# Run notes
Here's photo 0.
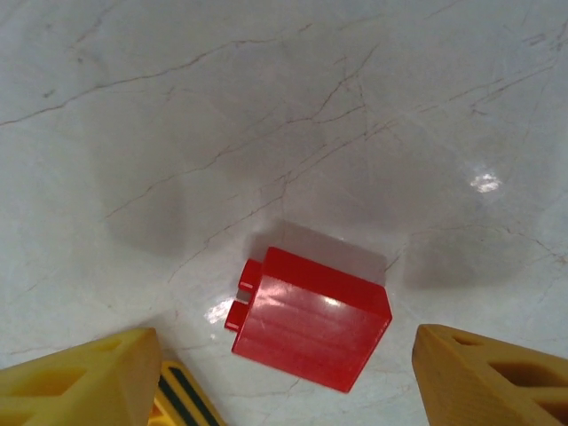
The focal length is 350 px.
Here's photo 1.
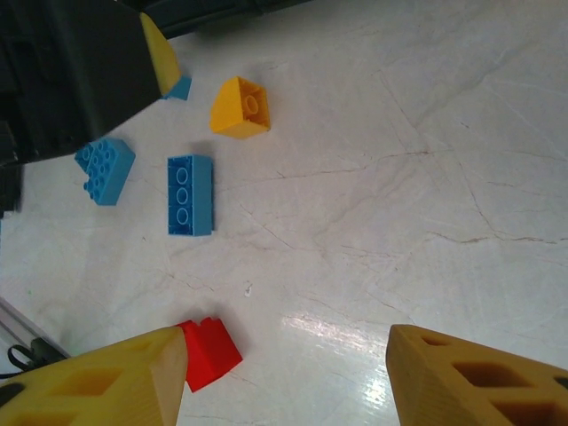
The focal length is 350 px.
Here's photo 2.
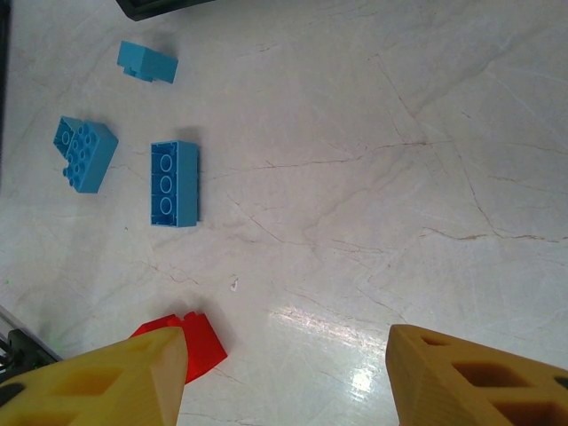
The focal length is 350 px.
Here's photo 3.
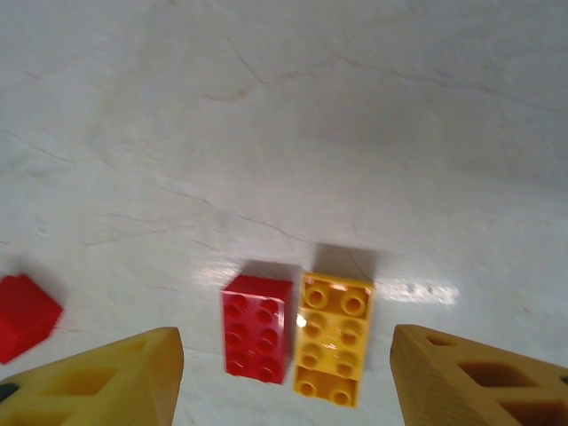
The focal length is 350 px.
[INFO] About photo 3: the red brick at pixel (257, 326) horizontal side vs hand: Left.
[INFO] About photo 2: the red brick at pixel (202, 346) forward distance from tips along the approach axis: 5 inches.
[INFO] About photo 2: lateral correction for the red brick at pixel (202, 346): Left.
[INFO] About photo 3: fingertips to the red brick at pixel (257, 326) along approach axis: 2 inches.
